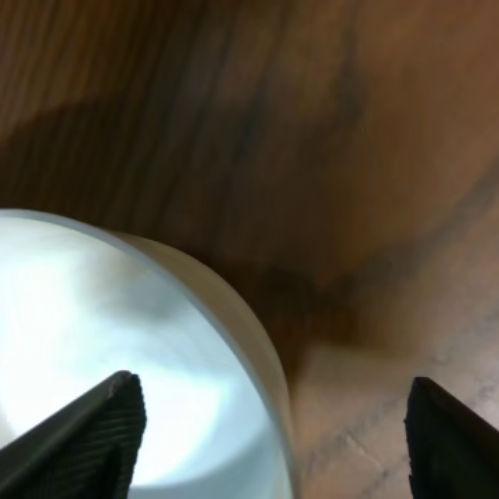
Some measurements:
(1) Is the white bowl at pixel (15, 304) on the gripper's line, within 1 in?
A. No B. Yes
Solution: A
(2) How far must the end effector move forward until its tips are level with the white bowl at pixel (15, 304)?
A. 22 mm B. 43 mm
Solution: B
